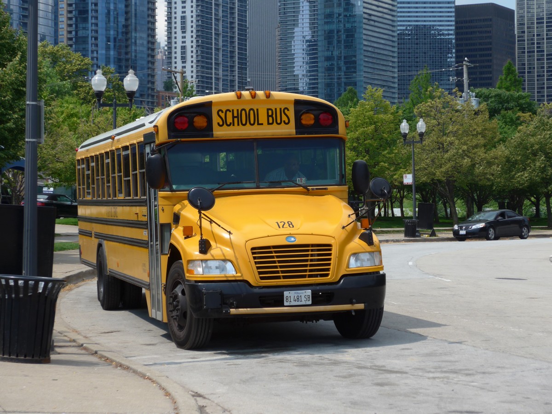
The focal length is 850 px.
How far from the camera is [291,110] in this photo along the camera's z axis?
10.2m

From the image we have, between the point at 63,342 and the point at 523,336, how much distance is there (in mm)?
5461

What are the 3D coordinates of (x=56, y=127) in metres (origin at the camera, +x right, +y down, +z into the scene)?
(-11.47, -4.18, 44.38)

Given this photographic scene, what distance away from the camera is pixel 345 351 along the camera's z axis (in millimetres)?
8938

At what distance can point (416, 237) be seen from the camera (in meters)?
39.1

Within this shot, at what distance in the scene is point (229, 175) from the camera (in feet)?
32.8

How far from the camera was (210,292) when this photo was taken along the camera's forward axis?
27.9 feet

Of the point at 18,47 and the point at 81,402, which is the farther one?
the point at 18,47

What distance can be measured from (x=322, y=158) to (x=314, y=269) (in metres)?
1.99

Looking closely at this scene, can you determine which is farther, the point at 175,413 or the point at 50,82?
the point at 50,82

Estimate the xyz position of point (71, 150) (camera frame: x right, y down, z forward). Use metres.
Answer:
(-9.89, -2.75, 41.12)

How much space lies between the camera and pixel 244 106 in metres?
10.1

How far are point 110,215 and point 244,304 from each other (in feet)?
17.8

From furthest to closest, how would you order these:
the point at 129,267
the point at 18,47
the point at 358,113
the point at 358,113
the point at 18,47
the point at 129,267

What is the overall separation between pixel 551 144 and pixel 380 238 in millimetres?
22429

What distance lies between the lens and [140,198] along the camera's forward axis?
36.7 ft

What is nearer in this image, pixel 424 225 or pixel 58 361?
pixel 58 361

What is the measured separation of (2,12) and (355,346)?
17.5m

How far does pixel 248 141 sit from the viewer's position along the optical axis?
10.1 m

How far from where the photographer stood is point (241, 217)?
29.7 ft

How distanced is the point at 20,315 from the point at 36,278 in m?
0.38

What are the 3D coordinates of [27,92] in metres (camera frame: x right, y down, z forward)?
(-2.78, -1.28, 9.51)

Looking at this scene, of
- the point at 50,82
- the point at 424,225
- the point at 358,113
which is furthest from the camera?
the point at 50,82
